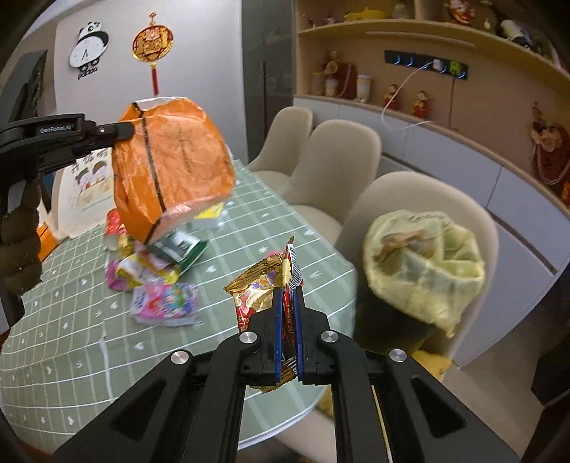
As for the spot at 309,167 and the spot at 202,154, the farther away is the spot at 309,167.
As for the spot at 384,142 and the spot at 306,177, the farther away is the spot at 306,177.
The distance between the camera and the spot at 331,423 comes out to 388 mm.
